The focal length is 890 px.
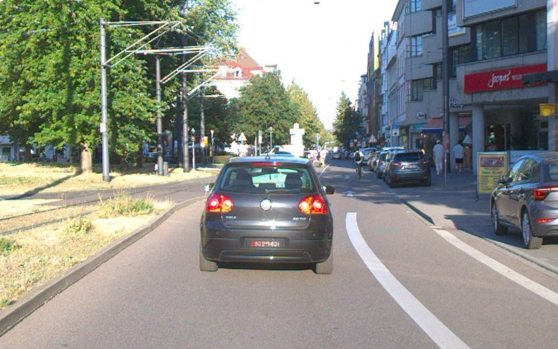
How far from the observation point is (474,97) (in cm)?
4620

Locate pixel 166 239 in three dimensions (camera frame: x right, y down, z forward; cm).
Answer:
(-193, 106, 1522)

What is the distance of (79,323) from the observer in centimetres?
791

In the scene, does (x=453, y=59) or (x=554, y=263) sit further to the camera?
(x=453, y=59)

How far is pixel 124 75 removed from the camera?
4209 centimetres

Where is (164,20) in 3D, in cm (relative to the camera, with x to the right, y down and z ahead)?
(-584, -749, 4521)

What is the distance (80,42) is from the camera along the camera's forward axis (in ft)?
140

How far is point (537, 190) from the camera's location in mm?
14103

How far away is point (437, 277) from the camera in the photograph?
11.2 meters

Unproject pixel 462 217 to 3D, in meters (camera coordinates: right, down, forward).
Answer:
(4.03, 0.90, 19.84)

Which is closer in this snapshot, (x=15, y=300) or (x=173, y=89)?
(x=15, y=300)

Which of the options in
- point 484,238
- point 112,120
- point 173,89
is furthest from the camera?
point 173,89

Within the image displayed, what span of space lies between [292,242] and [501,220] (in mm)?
7556

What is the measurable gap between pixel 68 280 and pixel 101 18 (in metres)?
33.0

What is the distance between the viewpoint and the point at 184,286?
1026 centimetres

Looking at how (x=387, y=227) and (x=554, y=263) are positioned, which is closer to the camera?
(x=554, y=263)

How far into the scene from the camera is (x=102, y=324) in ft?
26.1

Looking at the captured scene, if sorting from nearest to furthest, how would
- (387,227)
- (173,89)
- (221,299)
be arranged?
(221,299), (387,227), (173,89)

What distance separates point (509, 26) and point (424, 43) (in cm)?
2067

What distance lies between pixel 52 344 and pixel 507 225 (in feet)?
37.5

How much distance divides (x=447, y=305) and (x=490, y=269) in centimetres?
285

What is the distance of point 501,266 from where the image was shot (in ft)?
40.3

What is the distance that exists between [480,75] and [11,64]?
76.6 ft
